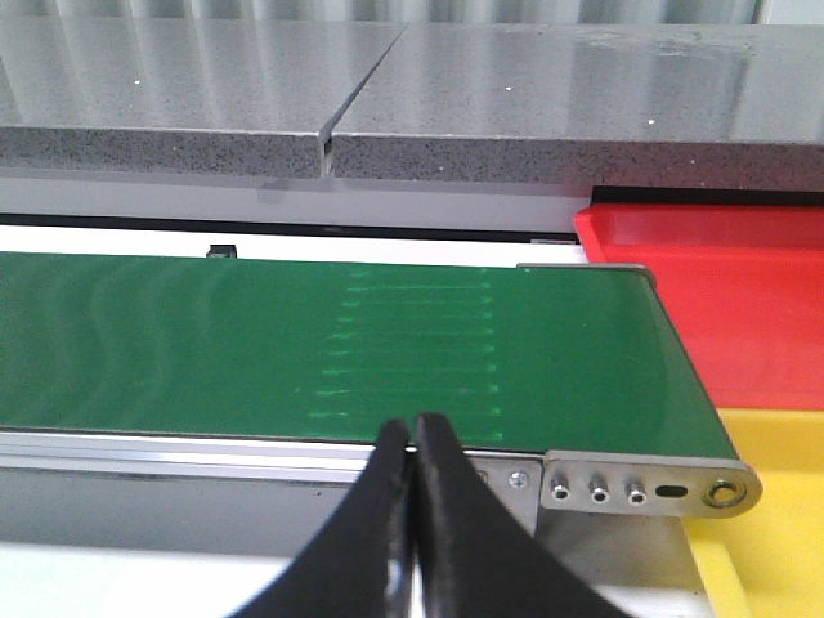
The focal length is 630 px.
- required lateral move for the yellow tray at (760,559): right
- forward gap from the gripper tips along the tool axis to the yellow tray at (760,559): 127 mm
